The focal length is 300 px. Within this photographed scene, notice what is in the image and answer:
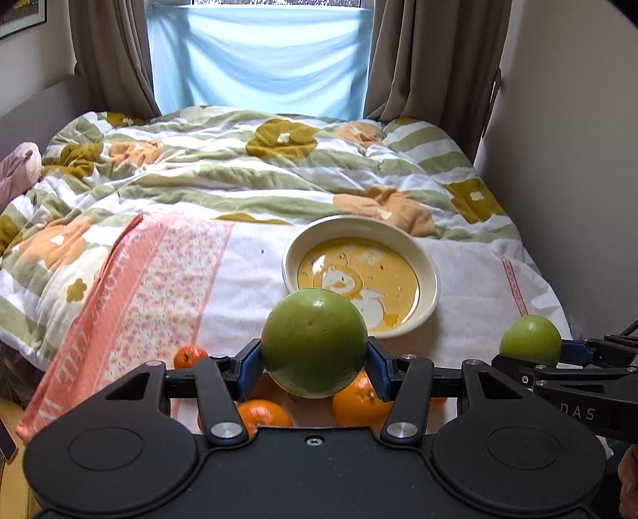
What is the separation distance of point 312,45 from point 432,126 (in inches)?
28.76

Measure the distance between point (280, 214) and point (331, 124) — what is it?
696 millimetres

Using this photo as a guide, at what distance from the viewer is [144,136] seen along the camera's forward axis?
1013 mm

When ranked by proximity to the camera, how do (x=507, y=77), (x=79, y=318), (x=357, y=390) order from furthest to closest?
1. (x=507, y=77)
2. (x=79, y=318)
3. (x=357, y=390)

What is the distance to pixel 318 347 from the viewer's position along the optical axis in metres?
0.12

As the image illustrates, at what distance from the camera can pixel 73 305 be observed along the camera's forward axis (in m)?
0.54

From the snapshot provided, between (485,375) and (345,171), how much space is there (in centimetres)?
86.2

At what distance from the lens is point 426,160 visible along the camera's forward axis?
102.2cm

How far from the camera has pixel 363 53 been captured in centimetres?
116.2

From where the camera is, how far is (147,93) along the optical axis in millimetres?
1166

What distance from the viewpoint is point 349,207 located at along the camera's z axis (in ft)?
2.54

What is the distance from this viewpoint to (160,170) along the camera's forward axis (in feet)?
2.86

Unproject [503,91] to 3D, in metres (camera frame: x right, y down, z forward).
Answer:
(0.875, -0.863, 0.970)

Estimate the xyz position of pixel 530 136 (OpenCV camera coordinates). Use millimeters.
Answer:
(866, -565, 859)

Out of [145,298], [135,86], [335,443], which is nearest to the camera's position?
[335,443]

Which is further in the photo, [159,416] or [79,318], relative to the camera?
[79,318]

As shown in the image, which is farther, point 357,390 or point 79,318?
point 79,318

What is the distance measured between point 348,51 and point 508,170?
0.95 m

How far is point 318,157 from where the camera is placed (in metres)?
0.89

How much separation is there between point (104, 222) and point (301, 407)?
825mm

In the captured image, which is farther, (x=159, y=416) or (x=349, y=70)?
(x=349, y=70)

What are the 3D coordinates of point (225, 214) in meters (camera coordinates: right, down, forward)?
(-0.238, -0.168, 0.764)

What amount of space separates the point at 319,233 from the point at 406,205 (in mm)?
476
